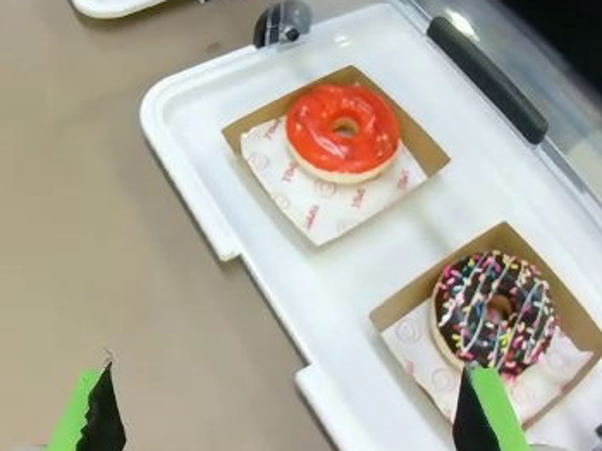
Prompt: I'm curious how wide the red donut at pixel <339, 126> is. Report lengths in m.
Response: Maybe 0.092m.

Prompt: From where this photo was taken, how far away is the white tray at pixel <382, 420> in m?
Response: Around 0.407m.

